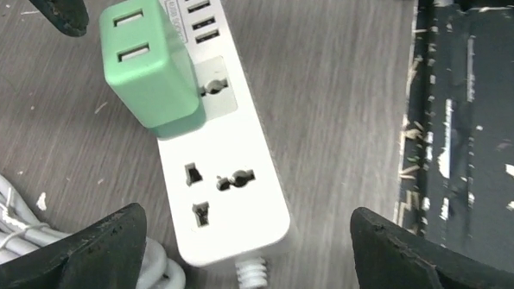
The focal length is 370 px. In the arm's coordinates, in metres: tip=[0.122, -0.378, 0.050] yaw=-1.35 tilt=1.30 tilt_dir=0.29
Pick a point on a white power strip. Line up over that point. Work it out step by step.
White power strip: at (231, 215)
Spot straight below the gripper: (250, 216)
Offset right in the picture ≈ -0.008 m
Offset up in the picture ≈ 0.002 m
Picture right, in the arm's axes = (cos(yaw), sin(yaw)) = (cos(-1.35), sin(-1.35)) = (0.219, -0.976)
Picture up, in the arm's axes = (-sin(yaw), cos(yaw)) = (0.976, 0.219)
Move = offset right × picture right + offset up × picture up = -0.008 × (0.219, -0.976) + 0.002 × (0.976, 0.219) = (0.000, 0.008) m
New position = tip + move = (0.122, -0.378) + (0.000, 0.008) = (0.122, -0.370) m
Length of the move = √(0.000² + 0.008²) = 0.008 m
Already lined up (within 0.02 m)? 0.008 < 0.02, so yes
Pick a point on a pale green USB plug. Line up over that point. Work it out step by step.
Pale green USB plug: at (146, 61)
Spot straight below the gripper: (250, 216)
Offset right in the picture ≈ -0.027 m
Offset up in the picture ≈ 0.045 m
Picture right, in the arm's axes = (cos(yaw), sin(yaw)) = (cos(-1.35), sin(-1.35)) = (0.219, -0.976)
Picture up, in the arm's axes = (-sin(yaw), cos(yaw)) = (0.976, 0.219)
Move = offset right × picture right + offset up × picture up = -0.027 × (0.219, -0.976) + 0.045 × (0.976, 0.219) = (0.038, 0.036) m
New position = tip + move = (0.122, -0.378) + (0.038, 0.036) = (0.160, -0.342) m
Length of the move = √(0.038² + 0.036²) = 0.052 m
Already lined up (within 0.02 m)? 0.052 ≥ 0.02, so no
